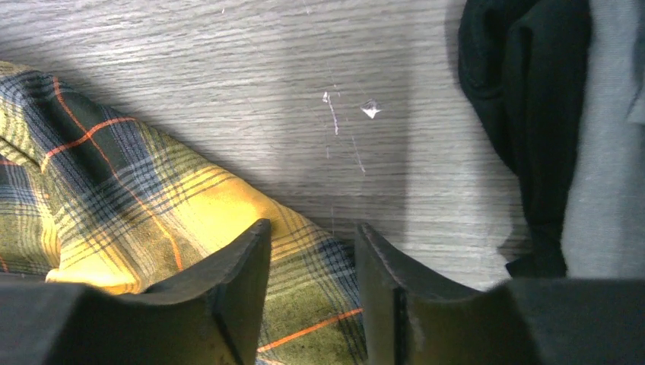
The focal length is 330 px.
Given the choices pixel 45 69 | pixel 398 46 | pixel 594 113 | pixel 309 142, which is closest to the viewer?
pixel 594 113

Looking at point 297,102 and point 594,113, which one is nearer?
point 594,113

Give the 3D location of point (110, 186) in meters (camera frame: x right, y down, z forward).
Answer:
(-0.096, 0.000, 0.151)

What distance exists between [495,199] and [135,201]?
0.523 ft

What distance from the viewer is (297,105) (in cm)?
14.2

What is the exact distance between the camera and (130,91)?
0.159 metres

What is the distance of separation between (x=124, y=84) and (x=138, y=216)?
6.5 cm

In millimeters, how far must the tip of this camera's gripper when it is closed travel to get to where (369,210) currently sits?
27

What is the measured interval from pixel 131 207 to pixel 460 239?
0.151 meters

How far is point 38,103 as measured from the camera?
0.146 meters

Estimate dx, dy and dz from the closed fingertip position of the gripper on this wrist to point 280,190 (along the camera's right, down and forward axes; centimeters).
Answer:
(-1.5, -1.6, 0.8)

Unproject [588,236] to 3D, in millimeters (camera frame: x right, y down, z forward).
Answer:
(83, 15, 100)

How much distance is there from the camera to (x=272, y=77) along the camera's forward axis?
0.141m

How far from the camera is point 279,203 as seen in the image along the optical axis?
0.509 ft

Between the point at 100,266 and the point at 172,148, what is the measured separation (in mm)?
66

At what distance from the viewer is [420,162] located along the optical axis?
13.8 cm

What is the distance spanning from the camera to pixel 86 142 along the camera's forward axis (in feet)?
0.491

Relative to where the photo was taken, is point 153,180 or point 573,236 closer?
point 573,236

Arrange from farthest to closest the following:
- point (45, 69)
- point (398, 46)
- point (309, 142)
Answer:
point (45, 69)
point (309, 142)
point (398, 46)

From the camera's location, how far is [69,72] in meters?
0.164

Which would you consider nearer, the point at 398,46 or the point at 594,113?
the point at 594,113

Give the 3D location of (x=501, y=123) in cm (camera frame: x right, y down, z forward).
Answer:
(6.5, -2.2, 11.6)

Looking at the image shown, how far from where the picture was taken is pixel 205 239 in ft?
0.493

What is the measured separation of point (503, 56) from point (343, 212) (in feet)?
0.285

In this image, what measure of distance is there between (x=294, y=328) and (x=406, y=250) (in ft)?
0.203

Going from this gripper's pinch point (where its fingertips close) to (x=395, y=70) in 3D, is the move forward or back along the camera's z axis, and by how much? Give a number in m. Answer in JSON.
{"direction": "back", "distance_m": 0.021}

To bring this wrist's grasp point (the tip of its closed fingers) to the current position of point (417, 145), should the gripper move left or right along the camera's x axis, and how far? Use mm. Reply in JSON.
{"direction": "right", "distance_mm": 44}
